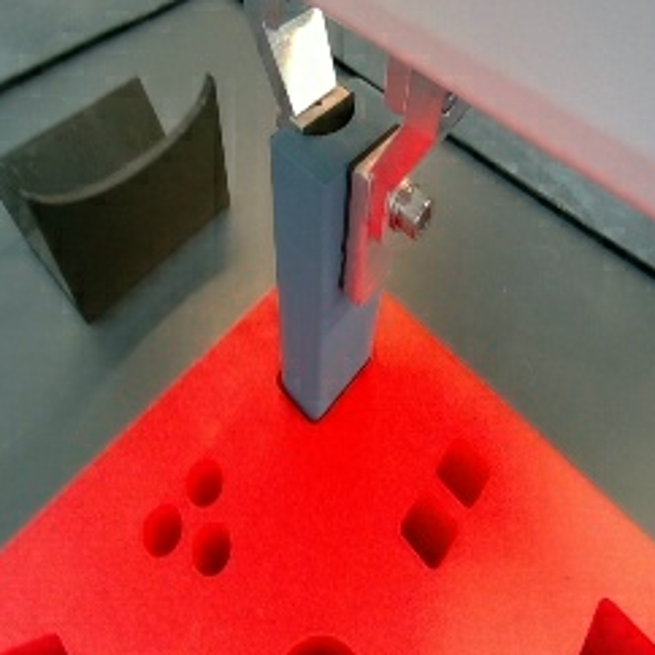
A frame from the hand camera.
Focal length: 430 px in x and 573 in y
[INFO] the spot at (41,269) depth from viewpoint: 28 cm.
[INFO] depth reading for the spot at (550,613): 15 cm.
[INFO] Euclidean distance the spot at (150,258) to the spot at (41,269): 8 cm.
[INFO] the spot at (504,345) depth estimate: 27 cm.
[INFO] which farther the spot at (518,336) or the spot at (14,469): The spot at (518,336).
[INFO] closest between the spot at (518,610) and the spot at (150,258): The spot at (518,610).
